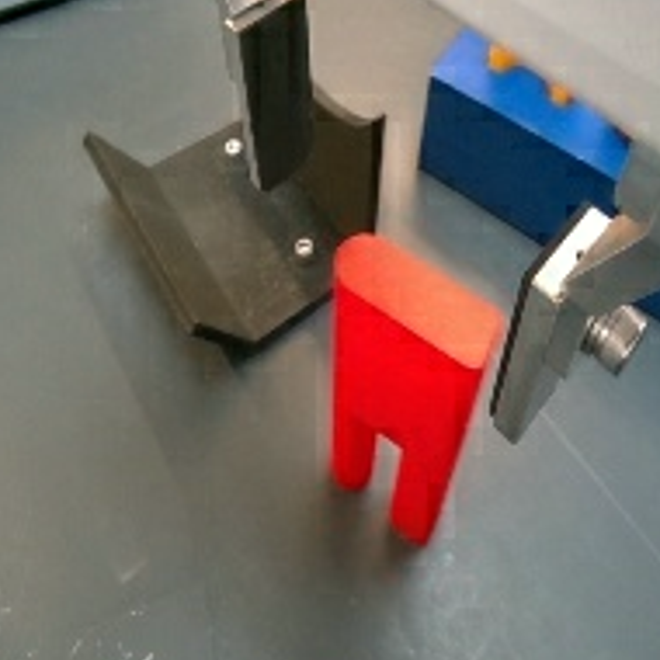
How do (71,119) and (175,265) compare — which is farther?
(71,119)

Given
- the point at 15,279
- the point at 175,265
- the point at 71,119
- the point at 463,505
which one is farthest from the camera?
the point at 71,119

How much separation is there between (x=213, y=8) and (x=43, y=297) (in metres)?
0.224

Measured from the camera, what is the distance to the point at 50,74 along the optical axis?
0.383 metres

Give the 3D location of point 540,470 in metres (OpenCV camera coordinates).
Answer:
(0.099, 0.050, 0.247)

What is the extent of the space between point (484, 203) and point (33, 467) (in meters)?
0.261

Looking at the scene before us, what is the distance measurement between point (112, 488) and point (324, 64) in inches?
10.39

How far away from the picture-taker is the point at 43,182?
33.3cm

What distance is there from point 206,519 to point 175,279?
8.2 cm

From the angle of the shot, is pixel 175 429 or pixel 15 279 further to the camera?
pixel 15 279

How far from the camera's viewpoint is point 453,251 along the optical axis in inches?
12.24

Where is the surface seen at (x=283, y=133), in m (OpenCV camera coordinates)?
(-0.014, -0.043, 0.164)

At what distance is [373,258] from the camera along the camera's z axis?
0.169m

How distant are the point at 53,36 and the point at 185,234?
0.639 ft

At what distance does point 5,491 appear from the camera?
24.1cm

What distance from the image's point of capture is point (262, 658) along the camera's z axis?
0.684ft

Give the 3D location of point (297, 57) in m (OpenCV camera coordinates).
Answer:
(-0.009, -0.057, 0.157)

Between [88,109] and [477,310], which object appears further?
[88,109]

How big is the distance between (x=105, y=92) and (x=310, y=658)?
307 mm

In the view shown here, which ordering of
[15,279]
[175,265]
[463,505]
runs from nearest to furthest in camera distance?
[463,505] < [175,265] < [15,279]

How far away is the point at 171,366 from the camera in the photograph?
273 millimetres

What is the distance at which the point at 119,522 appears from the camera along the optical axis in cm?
23.5

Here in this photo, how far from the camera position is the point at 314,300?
28.5 centimetres
